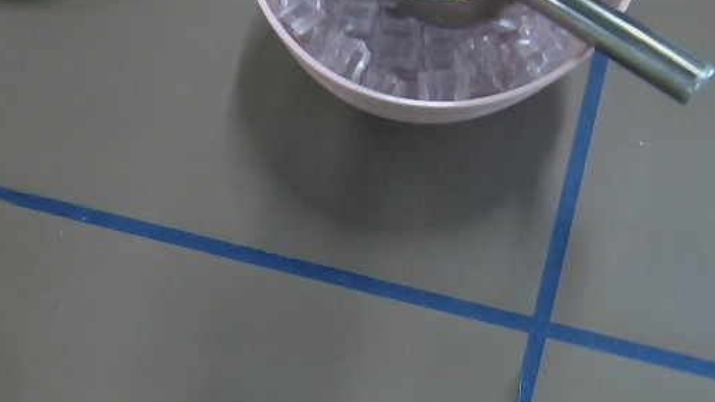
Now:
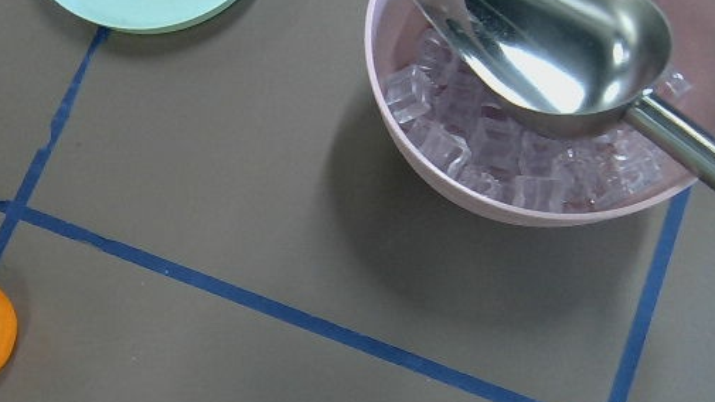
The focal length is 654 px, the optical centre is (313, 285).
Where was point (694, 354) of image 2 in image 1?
[620, 236]
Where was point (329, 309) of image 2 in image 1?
[253, 236]
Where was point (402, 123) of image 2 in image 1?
[301, 34]
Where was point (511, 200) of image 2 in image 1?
[416, 96]
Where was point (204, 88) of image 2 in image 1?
[101, 25]
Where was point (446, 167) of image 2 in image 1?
[350, 73]
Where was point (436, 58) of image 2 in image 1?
out of view
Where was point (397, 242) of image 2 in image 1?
[315, 161]
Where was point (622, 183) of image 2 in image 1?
[527, 68]
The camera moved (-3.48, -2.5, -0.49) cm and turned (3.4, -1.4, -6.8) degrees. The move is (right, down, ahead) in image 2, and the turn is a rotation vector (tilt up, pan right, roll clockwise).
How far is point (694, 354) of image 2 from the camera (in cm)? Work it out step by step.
In image 1: (620, 236)
Lens distortion: small
With the camera's turn undone = (620, 236) rotated by (-3.4, 1.4, 6.8) degrees = (641, 312)
Parallax in x = 641 − 694 = -53 px
Pixels from centre = 641 − 313 = 328 px
Depth = (focal length × move right − pixels from centre × move ahead) ÷ parallax = (654 × (-3.48) − 328 × (-0.49)) ÷ (-53) = (-2275.92 − (-160.72)) ÷ (-53) = -2115.2 ÷ (-53) = 39.9 cm
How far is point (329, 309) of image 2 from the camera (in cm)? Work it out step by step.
In image 1: (253, 236)
Lens distortion: small
With the camera's turn undone = (253, 236) rotated by (-3.4, 1.4, 6.8) degrees = (273, 269)
Parallax in x = 273 − 329 = -56 px
Pixels from centre = 273 − 313 = -40 px
Depth = (focal length × move right − pixels from centre × move ahead) ÷ parallax = (654 × (-3.48) − (-40) × (-0.49)) ÷ (-56) = (-2275.92 − 19.6) ÷ (-56) = -2295.52 ÷ (-56) = 41.0 cm
